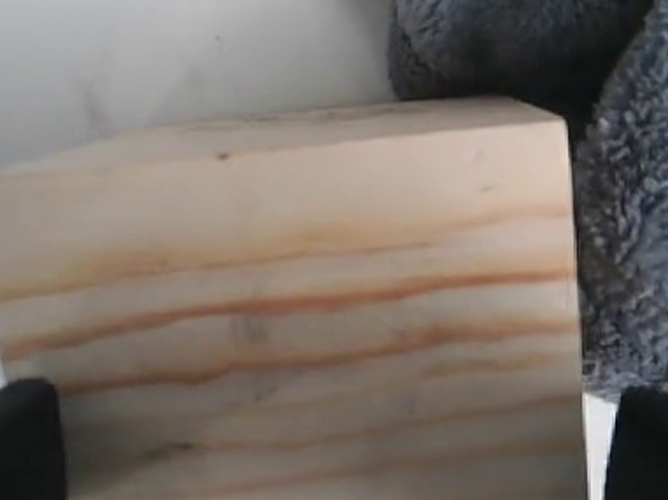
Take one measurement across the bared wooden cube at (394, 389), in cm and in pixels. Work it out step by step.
Actual size ≈ 6.8 cm
Opposite edges: (64, 409), (578, 378)
Size in pixels = √((578 - 64)² + (409 - 378)²) = 515 px
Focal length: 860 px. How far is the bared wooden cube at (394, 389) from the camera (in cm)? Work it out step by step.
Depth = focal length · actual size / size in pixels = 860 · 6.8 / 515 = 11.4 cm
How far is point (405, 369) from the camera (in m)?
0.11
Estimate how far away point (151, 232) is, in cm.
11.0
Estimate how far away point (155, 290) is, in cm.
11.2
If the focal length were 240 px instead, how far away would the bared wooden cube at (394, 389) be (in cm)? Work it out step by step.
Depth = focal length · actual size / size in pixels = 240 · 6.8 / 515 = 3.2 cm
